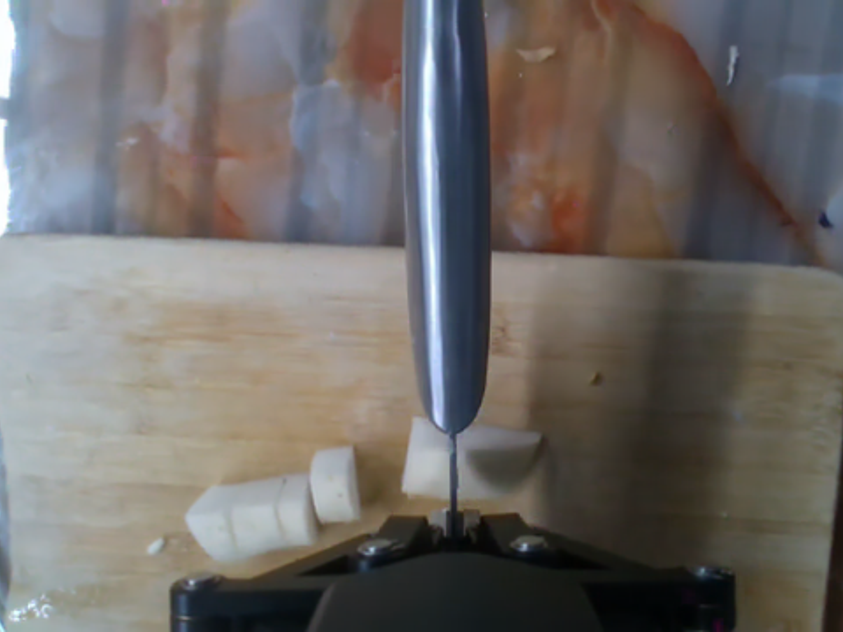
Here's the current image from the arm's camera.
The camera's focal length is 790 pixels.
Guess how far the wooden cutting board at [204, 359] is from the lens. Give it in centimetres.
31.1 centimetres
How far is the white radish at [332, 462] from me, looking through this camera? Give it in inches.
11.7 inches
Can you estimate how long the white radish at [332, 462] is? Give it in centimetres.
2.7 centimetres
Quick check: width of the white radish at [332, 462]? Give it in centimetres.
1.6 centimetres
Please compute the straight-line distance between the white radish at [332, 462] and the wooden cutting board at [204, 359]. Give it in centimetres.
6.6 centimetres
